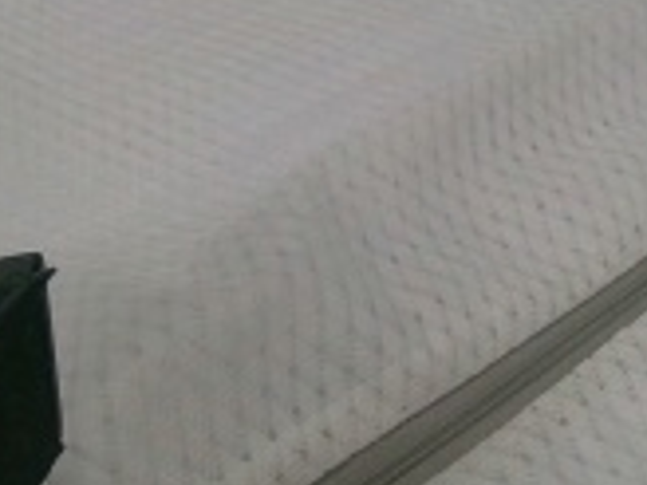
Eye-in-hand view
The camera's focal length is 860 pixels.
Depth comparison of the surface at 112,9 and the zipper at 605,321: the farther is the surface at 112,9.
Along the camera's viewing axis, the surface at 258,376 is 6.8in out.
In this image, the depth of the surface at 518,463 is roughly 6.5in.
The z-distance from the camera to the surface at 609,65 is 9.4in.
